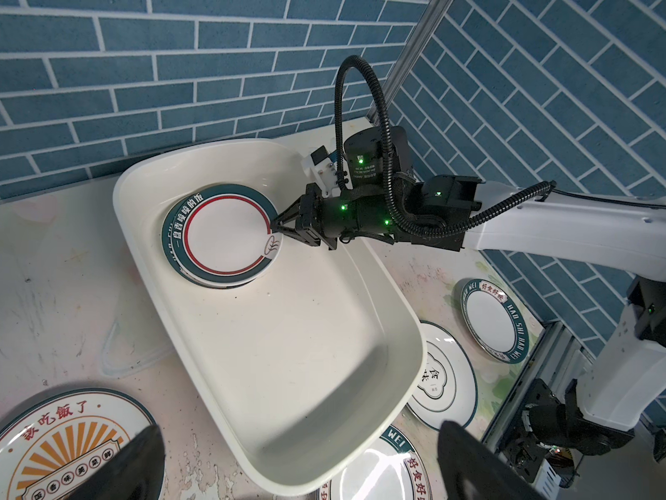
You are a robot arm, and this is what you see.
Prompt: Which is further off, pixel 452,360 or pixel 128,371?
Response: Depth comparison of pixel 452,360 and pixel 128,371: the farther is pixel 452,360.

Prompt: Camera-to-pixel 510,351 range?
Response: Along the camera's viewing axis, pixel 510,351 is 0.647 m out.

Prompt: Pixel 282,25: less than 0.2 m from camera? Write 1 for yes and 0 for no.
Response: 0

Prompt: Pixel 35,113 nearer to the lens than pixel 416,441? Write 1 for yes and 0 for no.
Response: 1

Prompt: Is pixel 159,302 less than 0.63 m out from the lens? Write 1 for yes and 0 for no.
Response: 1

